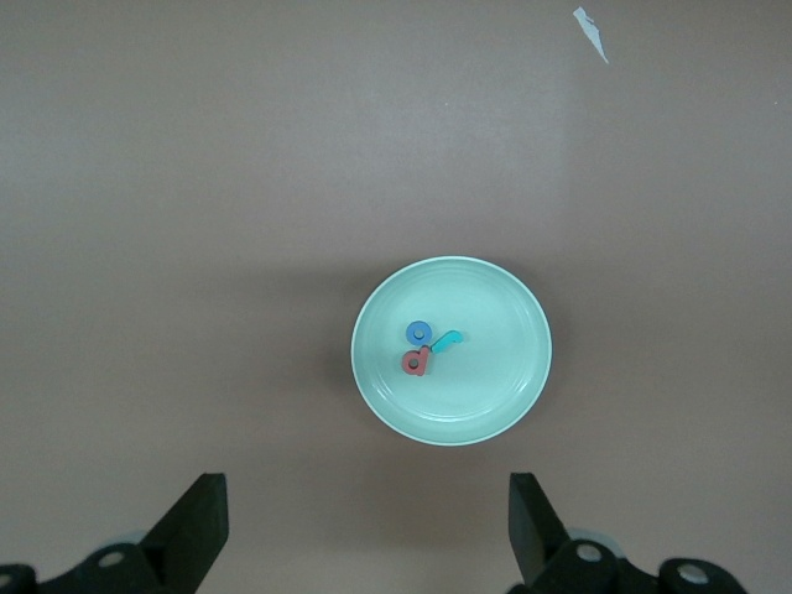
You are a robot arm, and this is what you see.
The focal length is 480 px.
How far does the hand need to go straight ahead to be even with the blue plate near x=479, y=383, in mm?
334 mm

If you want to line up with the blue plate near x=479, y=383, is it a left or a right move?
Right

